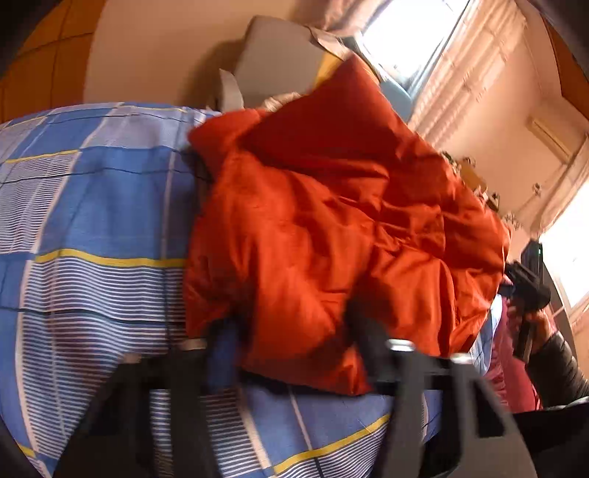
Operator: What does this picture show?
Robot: It shows a gripper's view of a bunched-up red-orange cloth item on a patterned cloth in a room with curtained windows.
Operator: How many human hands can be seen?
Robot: One
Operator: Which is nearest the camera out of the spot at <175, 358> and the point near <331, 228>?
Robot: The spot at <175, 358>
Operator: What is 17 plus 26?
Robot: 43
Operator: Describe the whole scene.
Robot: A crumpled piece of shiny red-orange fabric lies on a surface covered with a striped and checked cloth, with blurry dark gripper jaws in front of it. Behind it are a grey chair and bright windows with curtains. At the right, a hand holds a black device.
